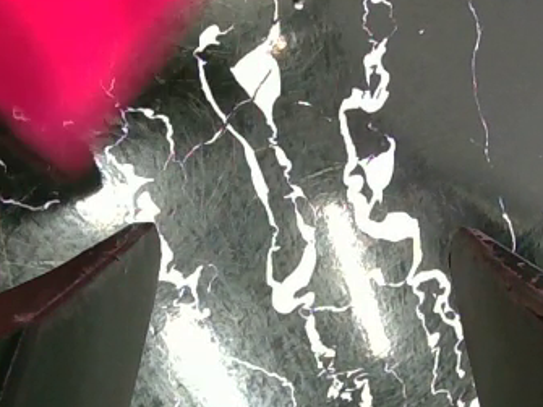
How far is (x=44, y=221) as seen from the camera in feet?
0.525

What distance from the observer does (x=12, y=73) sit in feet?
0.461

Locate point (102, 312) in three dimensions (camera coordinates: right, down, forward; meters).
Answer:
(-0.029, 0.019, 0.113)

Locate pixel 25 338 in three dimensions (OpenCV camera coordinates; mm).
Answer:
(-32, 17, 85)

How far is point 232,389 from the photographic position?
0.220m

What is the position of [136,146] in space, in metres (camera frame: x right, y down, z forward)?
(-0.034, -0.015, 0.165)

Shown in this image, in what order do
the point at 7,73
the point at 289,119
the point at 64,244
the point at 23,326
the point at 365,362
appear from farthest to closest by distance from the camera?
the point at 365,362 → the point at 289,119 → the point at 64,244 → the point at 7,73 → the point at 23,326

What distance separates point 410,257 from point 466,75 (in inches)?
2.85

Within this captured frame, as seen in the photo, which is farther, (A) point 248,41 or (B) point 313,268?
(B) point 313,268

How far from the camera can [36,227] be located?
15.9 centimetres

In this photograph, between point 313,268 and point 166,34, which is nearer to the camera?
point 166,34

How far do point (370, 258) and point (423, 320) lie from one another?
0.053 m

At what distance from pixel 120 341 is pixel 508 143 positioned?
18.5 centimetres

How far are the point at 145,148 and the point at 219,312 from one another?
63 mm

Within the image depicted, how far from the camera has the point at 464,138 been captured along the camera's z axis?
0.233 m

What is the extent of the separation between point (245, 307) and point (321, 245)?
3.3 centimetres

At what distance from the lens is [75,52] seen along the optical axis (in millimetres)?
145

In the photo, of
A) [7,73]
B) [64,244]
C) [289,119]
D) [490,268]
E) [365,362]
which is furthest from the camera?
[365,362]

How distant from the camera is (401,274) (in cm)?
24.6

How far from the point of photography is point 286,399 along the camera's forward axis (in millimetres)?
238

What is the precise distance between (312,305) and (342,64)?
86mm

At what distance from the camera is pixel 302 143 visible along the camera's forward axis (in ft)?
0.633
